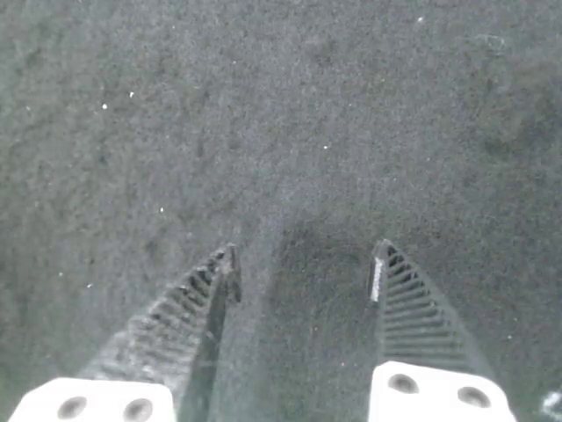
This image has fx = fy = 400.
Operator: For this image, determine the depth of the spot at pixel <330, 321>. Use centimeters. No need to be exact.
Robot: 14 cm
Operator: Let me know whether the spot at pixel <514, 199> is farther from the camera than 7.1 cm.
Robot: Yes
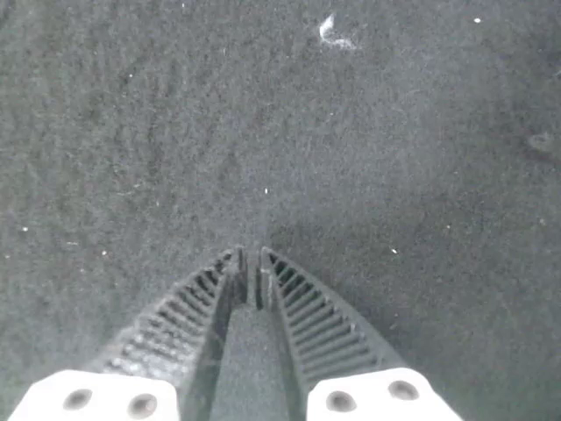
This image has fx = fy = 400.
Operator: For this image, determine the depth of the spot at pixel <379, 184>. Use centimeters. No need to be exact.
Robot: 14 cm
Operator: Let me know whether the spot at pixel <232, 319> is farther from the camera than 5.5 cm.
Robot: Yes
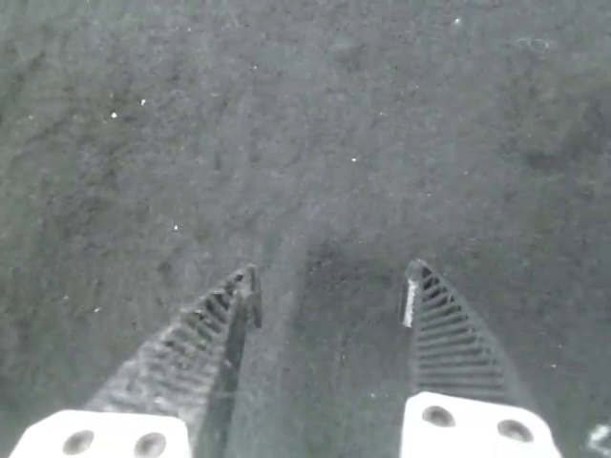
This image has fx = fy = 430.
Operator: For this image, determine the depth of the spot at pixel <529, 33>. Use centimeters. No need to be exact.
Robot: 14 cm
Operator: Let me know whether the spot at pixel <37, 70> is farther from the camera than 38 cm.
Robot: No
